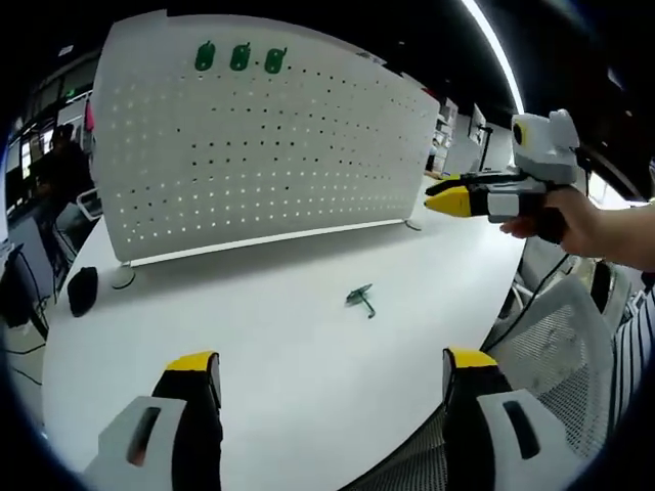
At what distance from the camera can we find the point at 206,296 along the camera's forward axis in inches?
10.01

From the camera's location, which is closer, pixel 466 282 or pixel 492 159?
pixel 466 282

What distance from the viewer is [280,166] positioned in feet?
1.08

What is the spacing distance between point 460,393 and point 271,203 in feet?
1.19

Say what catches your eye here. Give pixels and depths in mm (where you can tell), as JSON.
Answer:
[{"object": "white table", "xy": [257, 337], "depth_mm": 223}, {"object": "black mouse", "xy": [81, 287]}, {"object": "white perforated mounting plate", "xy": [257, 153], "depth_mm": 295}, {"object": "mesh office chair", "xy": [553, 347]}]

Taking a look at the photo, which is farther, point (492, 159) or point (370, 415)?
point (492, 159)

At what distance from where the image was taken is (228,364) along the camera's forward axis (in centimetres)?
18.4

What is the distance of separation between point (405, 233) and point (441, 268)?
0.15 metres

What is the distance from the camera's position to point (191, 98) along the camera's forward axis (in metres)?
0.19

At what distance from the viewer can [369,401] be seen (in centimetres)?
17.6

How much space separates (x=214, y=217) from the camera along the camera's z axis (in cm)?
31.0

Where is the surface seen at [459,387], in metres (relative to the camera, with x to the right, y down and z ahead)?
(0.055, 0.057, 0.066)

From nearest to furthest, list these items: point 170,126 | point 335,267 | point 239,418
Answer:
point 239,418 → point 170,126 → point 335,267

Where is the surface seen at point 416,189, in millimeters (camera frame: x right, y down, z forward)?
(244, -175, 559)

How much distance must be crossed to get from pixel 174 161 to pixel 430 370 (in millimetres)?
433

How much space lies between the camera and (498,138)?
343.2 cm

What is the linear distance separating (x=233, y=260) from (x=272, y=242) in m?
0.09

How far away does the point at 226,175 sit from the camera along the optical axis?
287mm
